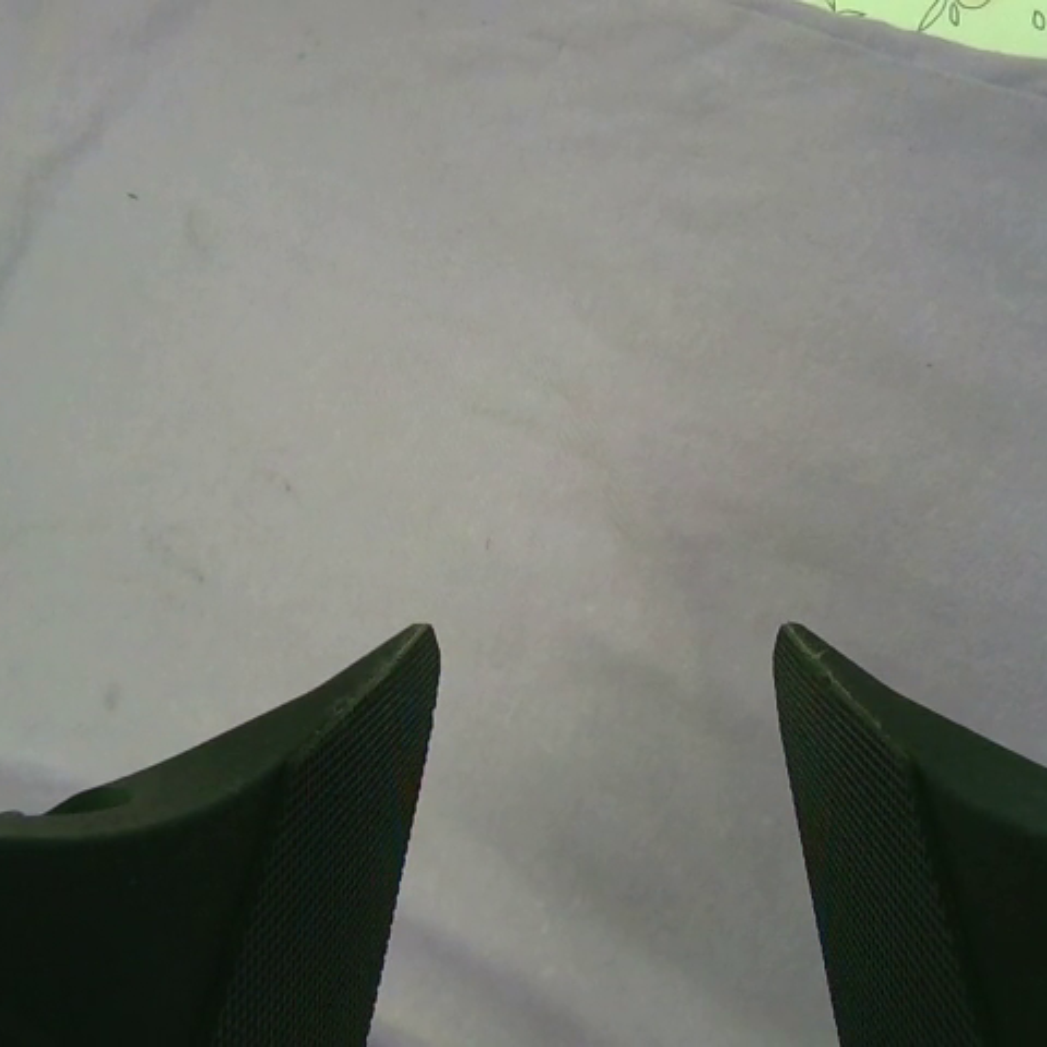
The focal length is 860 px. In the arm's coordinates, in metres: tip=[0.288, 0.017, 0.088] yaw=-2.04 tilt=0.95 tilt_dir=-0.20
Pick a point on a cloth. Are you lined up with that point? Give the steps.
Cloth: at (598, 339)
Spot straight below the gripper: (711, 615)
Gap right in the picture ≈ -0.030 m
Gap up in the picture ≈ 0.073 m
Picture right, in the arm's axes = (cos(yaw), sin(yaw)) = (cos(-2.04), sin(-2.04)) = (-0.452, -0.892)
Picture up, in the arm's axes = (-sin(yaw), cos(yaw)) = (0.892, -0.452)
Move = gap right × picture right + gap up × picture up = -0.030 × (-0.452, -0.892) + 0.073 × (0.892, -0.452) = (0.079, -0.006) m
New position = tip + move = (0.288, 0.017) + (0.079, -0.006) = (0.367, 0.011) m
Distance to move = √(0.079² + (-0.006)²) = 0.079 m
Lined up (within 0.02 m)? 0.079 ≥ 0.02, so no
